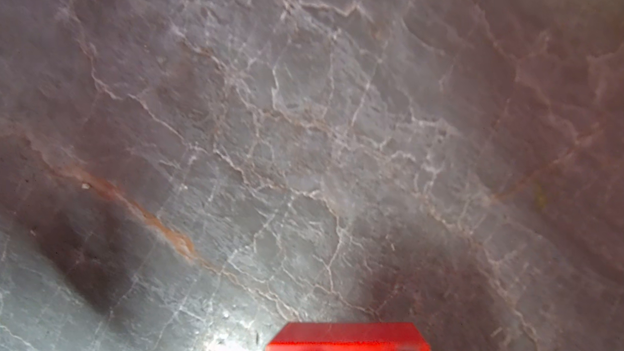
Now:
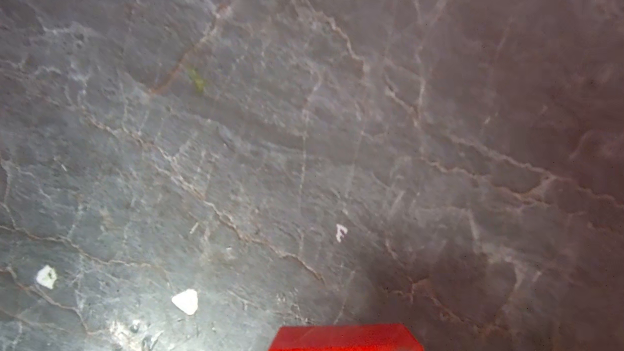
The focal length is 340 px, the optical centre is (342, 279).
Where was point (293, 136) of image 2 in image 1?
[615, 270]
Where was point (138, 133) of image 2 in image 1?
[470, 233]
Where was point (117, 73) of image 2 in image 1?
[467, 173]
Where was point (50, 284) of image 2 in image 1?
hidden
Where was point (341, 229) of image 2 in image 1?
out of view
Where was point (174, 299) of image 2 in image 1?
out of view
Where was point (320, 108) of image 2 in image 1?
out of view
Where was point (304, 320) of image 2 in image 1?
out of view
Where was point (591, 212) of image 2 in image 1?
out of view
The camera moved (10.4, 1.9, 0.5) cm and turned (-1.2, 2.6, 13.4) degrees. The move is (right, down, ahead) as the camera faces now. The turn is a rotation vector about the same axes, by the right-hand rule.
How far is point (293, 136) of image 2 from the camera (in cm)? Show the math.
Same point in image 1: (615, 270)
Lens distortion: small, but non-square pixels can throw off triangulation
Depth ≈ 11.8 cm
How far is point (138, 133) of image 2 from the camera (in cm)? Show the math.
Same point in image 1: (470, 233)
Lens distortion: small, but non-square pixels can throw off triangulation
Depth ≈ 11.6 cm
